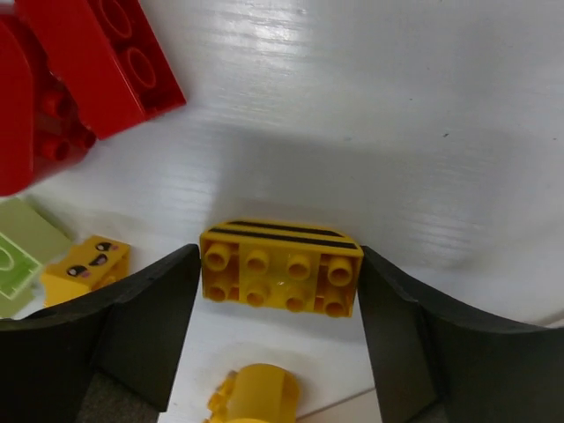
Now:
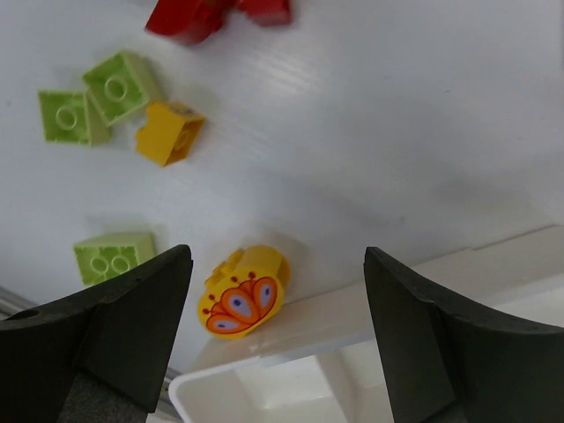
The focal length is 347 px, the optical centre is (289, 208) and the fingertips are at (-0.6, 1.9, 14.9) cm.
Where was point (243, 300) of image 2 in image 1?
out of view
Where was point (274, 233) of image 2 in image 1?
[265, 350]
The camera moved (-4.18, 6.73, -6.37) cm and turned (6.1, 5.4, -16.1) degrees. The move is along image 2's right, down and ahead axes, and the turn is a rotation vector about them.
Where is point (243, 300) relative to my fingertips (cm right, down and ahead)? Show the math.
In image 1: out of view, so can't triangulate
Depth by eye ≈ 21.2 cm
Right of the camera = (x - centre x) × depth / focal length = (243 - 289) × 21.2 / 347 = -2.8 cm
Down from the camera = (y - centre y) × depth / focal length = (300 - 208) × 21.2 / 347 = 5.6 cm
From the fingertips = (right, down, depth) - fingertips = (-2.8, 5.6, 21.2) - (-0.6, 1.9, 14.9) = (-2.2, 3.7, 6.3) cm
Would the fingertips close on that exact spot? no
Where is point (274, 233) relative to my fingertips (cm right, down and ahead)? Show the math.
In image 1: (265, 350)
Lens distortion: small
Without the rotation = (265, 350) rotated by (-6.1, -5.4, 16.1) degrees = (183, 380)
Shift in y = 380 - 233 = 147 px
Pixels from centre = 380 - 208 = 172 px
Depth = (focal length × move down - pixels from centre × move ahead) / shift = (347 × 6.73 - 172 × (-6.37)) / 147 = (2335.31 - (-1095.64)) / 147 = 3430.95 / 147 = 23.3 cm
Right of the camera = (x - centre x) × depth / focal length = (274 - 289) × 23.3 / 347 = -1.0 cm
Down from the camera = (y - centre y) × depth / focal length = (233 - 208) × 23.3 / 347 = 1.7 cm
From the fingertips = (right, down, depth) - fingertips = (-1.0, 1.7, 23.3) - (-0.6, 1.9, 14.9) = (-0.4, -0.2, 8.4) cm
Would the fingertips close on that exact spot? no
